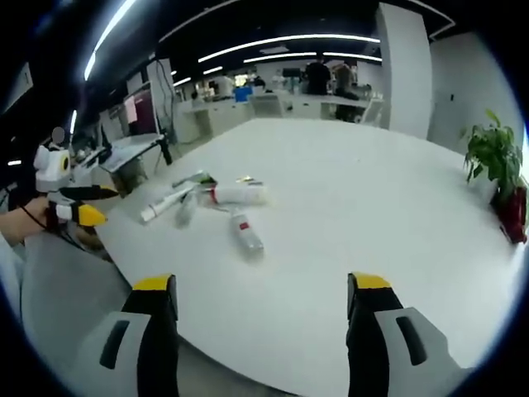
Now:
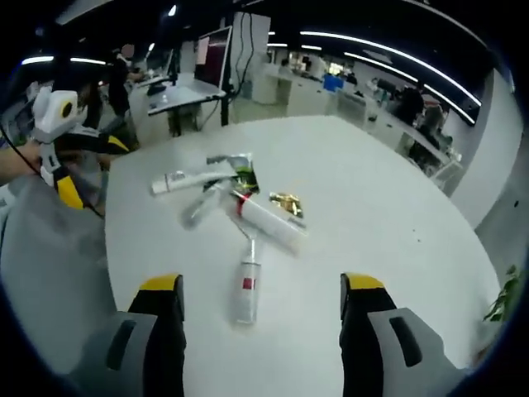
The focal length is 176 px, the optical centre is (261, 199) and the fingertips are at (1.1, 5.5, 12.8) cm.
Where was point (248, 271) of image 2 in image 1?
[239, 220]
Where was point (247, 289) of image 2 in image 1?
[244, 229]
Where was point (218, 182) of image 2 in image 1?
[190, 191]
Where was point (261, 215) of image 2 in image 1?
[230, 192]
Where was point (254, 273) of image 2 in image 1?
[244, 219]
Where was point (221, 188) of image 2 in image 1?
[195, 192]
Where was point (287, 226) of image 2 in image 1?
[250, 188]
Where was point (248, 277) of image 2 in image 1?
[241, 223]
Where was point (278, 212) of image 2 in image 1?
[240, 184]
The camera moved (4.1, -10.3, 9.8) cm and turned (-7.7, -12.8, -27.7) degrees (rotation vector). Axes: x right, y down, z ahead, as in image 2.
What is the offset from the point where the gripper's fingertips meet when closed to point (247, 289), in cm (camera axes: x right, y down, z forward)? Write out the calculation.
Same point in image 1: (244, 229)
Lens distortion: too large to triangulate
Estimated depth ≈ 19.5 cm
Right of the camera ≈ -1.8 cm
Down from the camera ≈ 11.2 cm
Offset = (right, down, depth) − fingertips = (-1.8, 11.2, 19.5) − (1.1, 5.5, 12.8) = (-2.9, 5.7, 6.7) cm
Would the fingertips close on that exact spot? no
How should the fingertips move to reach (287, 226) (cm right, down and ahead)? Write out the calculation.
Same point in image 1: (250, 188)
Lens distortion: small
Corrected for the turn = (250, 188) rotated by (7.7, 12.8, 27.7) degrees = (301, 170)
Disparity in y = 170 − 226 = -56 px
Pixels from centre = 170 − 199 = -29 px
Depth = (focal length × move down − pixels from centre × move ahead) ÷ disparity = (176 × (-10.3) − (-29) × 9.8) ÷ (-56) = (-1812.8 − (-284.2)) ÷ (-56) = -1528.6 ÷ (-56) = 27.3 cm
Right of the camera = (x − centre x) × depth ÷ focal length = (287 − 261) × 27.3 ÷ 176 = 4.0 cm
Down from the camera = (y − centre y) × depth ÷ focal length = (226 − 199) × 27.3 ÷ 176 = 4.2 cm
Offset = (right, down, depth) − fingertips = (4.0, 4.2, 27.3) − (1.1, 5.5, 12.8) = (2.9, -1.3, 14.5) cm
Would the fingertips close on that exact spot? no
